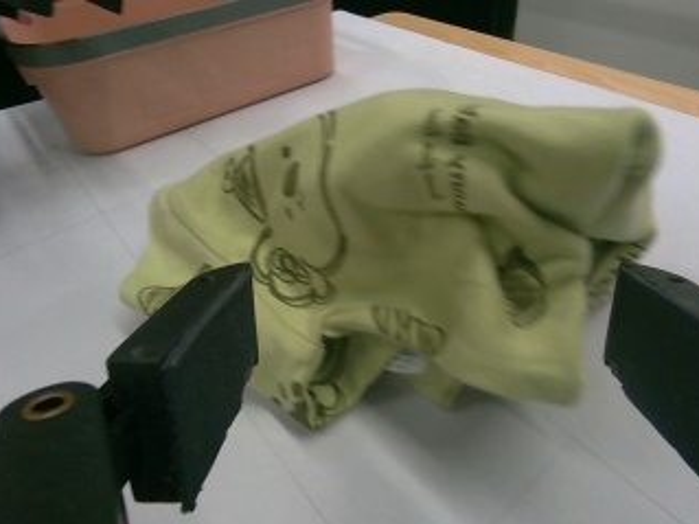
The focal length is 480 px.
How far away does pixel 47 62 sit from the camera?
34.1cm

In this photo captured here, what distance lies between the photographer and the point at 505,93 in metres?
0.413

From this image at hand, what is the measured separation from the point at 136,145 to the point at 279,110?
4.76 inches

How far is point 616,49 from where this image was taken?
5.096 feet

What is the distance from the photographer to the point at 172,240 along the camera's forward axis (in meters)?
0.239

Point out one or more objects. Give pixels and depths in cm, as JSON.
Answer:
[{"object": "cloth", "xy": [417, 240], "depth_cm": 15.9}, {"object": "pink tub", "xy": [174, 66], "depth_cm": 38.2}]

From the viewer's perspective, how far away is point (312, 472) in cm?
18.9

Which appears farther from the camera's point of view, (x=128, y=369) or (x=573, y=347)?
(x=573, y=347)

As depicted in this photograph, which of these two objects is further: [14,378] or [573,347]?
[14,378]

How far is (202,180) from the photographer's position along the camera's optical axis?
0.756 feet

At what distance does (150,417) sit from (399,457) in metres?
0.141

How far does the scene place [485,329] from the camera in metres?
0.136

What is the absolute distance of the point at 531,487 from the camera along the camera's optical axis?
0.174 meters

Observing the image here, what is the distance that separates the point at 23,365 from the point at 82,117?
207 millimetres

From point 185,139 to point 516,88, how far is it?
0.957 feet

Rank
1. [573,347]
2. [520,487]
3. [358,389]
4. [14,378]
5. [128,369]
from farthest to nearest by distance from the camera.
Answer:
[14,378] > [358,389] > [520,487] > [573,347] > [128,369]

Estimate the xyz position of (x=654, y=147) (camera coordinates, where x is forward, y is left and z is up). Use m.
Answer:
(0.134, -0.091, 0.034)

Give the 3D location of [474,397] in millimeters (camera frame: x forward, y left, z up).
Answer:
(203, -55, -59)
